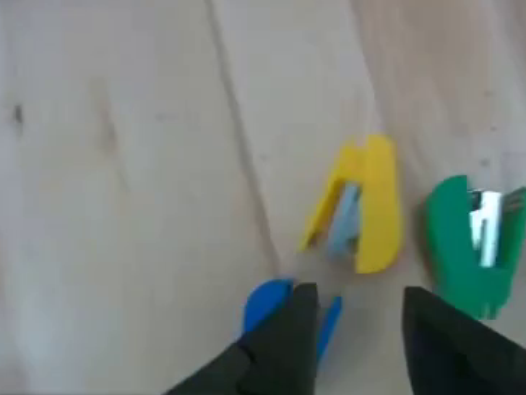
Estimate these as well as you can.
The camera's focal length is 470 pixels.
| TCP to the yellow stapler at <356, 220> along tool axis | 2.6 centimetres |
